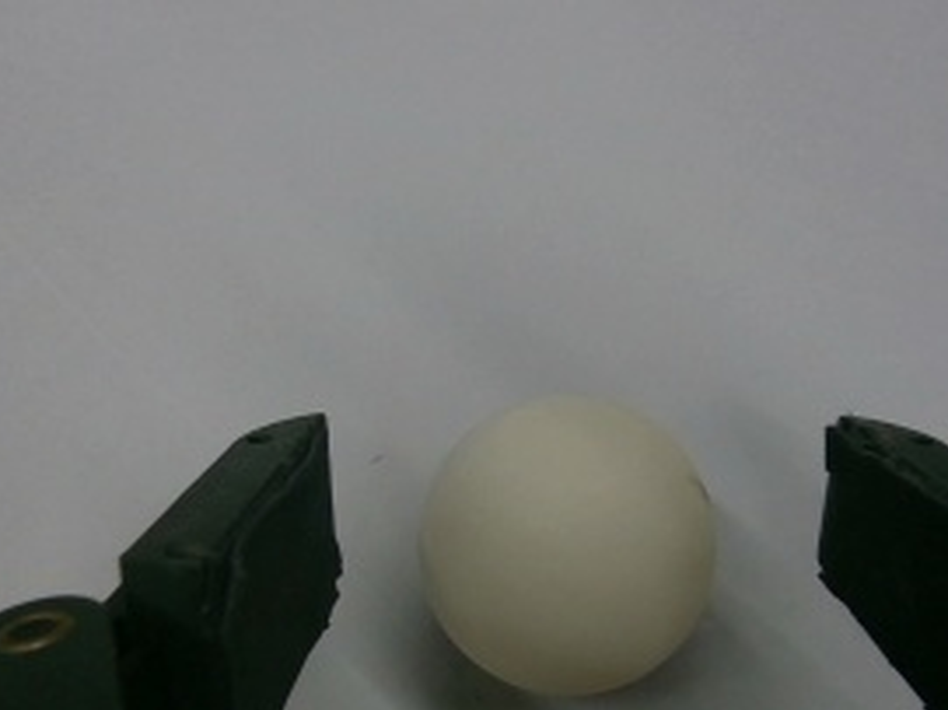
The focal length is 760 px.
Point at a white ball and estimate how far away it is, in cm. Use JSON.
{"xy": [564, 533], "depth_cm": 9.3}
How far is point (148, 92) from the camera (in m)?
0.163
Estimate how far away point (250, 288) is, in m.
0.144
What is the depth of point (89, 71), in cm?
16.5
